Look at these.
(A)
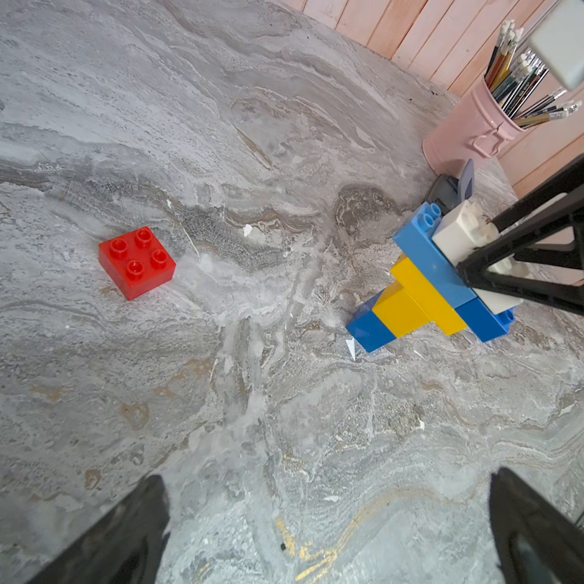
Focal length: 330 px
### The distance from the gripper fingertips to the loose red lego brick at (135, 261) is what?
0.17 meters

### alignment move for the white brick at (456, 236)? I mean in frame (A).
0.08 meters right and 0.03 meters up

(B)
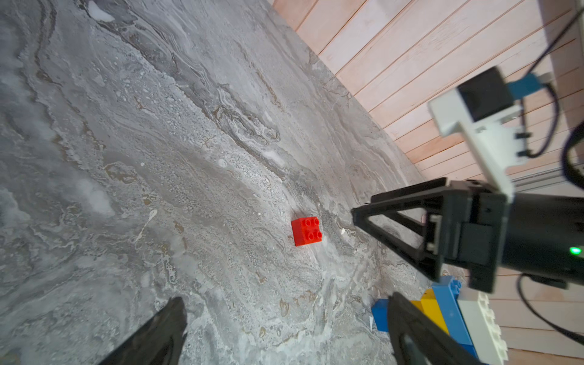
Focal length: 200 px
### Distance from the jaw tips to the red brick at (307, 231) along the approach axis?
0.14 meters

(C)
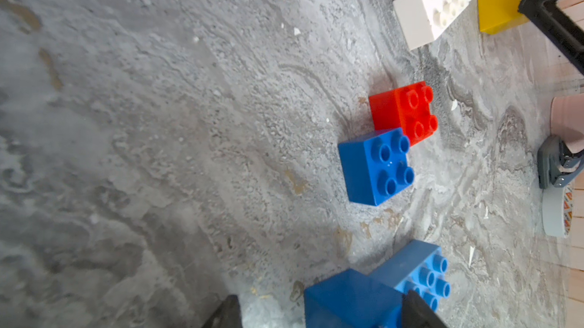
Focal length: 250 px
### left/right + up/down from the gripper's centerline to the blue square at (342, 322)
0.01 meters right and 0.01 meters down

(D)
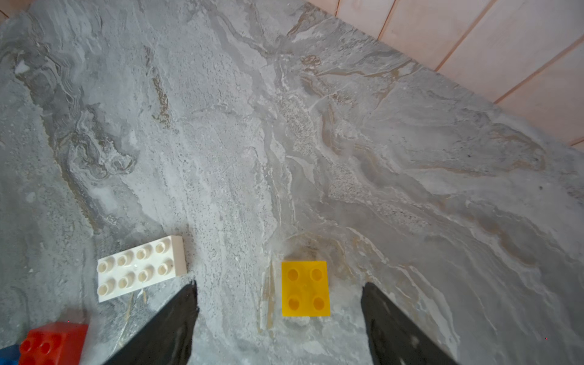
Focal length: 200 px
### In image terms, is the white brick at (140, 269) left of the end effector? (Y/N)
Y

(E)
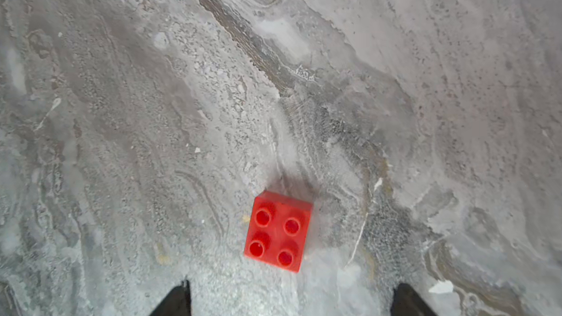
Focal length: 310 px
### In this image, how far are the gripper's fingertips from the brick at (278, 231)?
0.07 meters

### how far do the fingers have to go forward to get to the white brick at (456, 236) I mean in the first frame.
0.13 meters

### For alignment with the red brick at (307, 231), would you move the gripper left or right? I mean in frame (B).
Right

